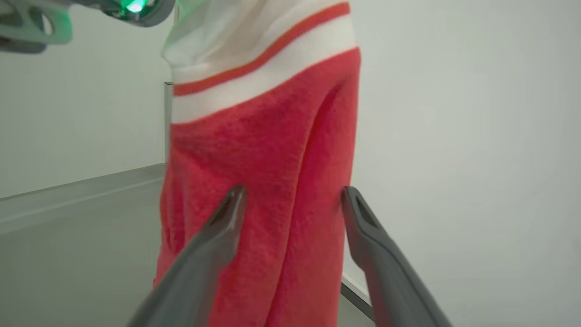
Point (547, 317) sits 15 inches from the camera.
Between point (372, 33) and point (541, 75), the one more in the foreground is point (541, 75).
Point (455, 276) appears at a camera distance of 19 inches.
Measured point to point, point (372, 33) and point (513, 290) are 23 inches apart.
The camera is separated from point (379, 23) by 20 inches.
Point (561, 168) is at a depth of 14 inches.
Going straight from point (379, 23) to point (455, 276) covers 22 inches.
